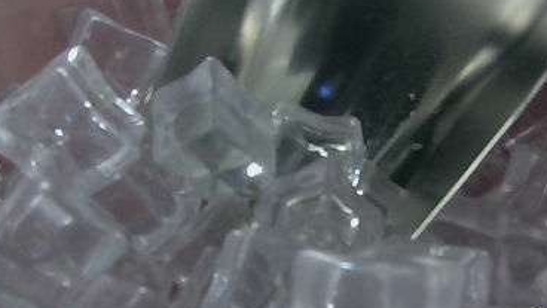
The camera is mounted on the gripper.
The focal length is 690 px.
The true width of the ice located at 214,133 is 35 millimeters.
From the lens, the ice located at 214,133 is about 166 millimeters away.
